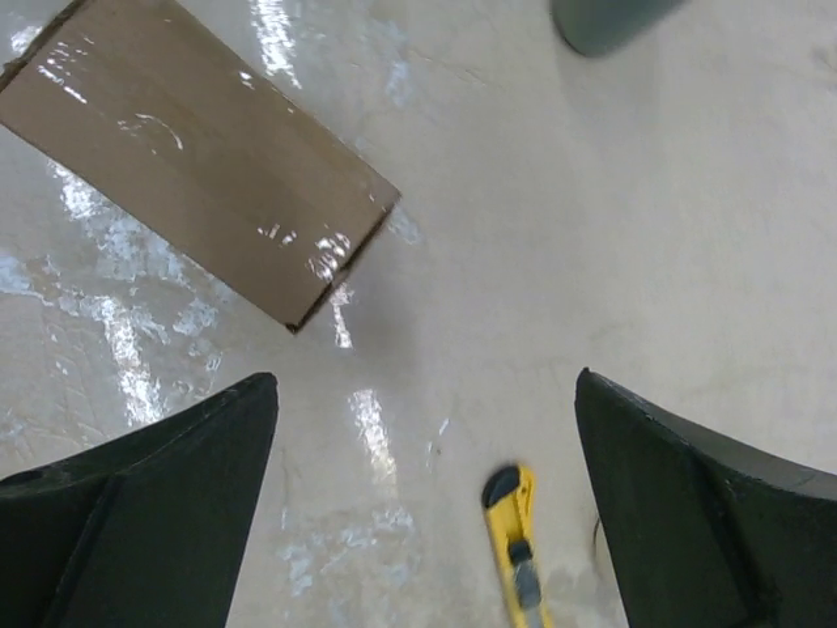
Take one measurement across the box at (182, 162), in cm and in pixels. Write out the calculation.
True span: about 5.9 cm
Edge pixels: (141, 220), (249, 69)
Span in the image = sqrt((249 - 141)^2 + (220 - 69)^2) = 186 px
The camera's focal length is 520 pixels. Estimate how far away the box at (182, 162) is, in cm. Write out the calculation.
Depth = focal length * true span / span in the image = 520 * 5.9 / 186 = 16.5 cm
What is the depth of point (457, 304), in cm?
29.4
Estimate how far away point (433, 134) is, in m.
0.285
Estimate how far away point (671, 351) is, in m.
0.334
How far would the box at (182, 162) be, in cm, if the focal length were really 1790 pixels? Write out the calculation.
Depth = focal length * true span / span in the image = 1790 * 5.9 / 186 = 56.8 cm
